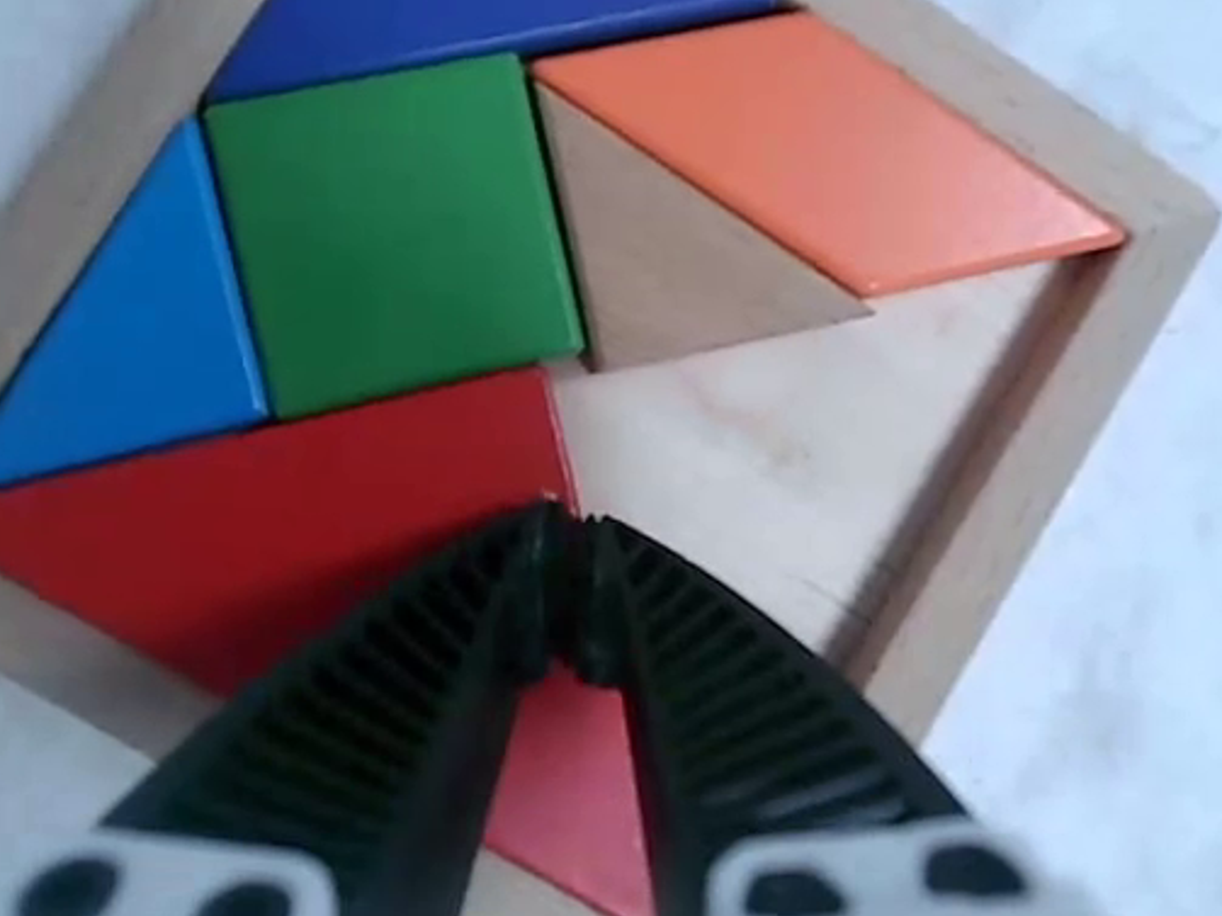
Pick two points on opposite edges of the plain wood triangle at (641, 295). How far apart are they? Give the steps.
Real size ≈ 2.6 cm
Edge pixels: (595, 365), (708, 198)
Size in pixels = √((708 − 595)² + (365 − 198)²) = 202 px
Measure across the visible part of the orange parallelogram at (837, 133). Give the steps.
Real size ≈ 2.8 cm
Edge pixels: (769, 237), (884, 63)
Size in pixels = √((884 − 769)² + (237 − 63)²) = 209 px
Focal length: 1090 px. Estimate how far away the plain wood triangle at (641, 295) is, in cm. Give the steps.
Distance from the camera = focal length × real size ÷ size in pixels = 1090 × 2.6 ÷ 202 = 14.0 cm
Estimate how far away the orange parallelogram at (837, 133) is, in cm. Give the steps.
Distance from the camera = focal length × real size ÷ size in pixels = 1090 × 2.8 ÷ 209 = 14.6 cm
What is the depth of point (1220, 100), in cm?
16.3
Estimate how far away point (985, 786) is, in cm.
15.4
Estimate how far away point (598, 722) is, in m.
0.138
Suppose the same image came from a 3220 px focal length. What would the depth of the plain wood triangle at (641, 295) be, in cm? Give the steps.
Distance from the camera = focal length × real size ÷ size in pixels = 3220 × 2.6 ÷ 202 = 41.4 cm
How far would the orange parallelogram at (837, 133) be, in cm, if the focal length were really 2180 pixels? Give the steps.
Distance from the camera = focal length × real size ÷ size in pixels = 2180 × 2.8 ÷ 209 = 29.2 cm
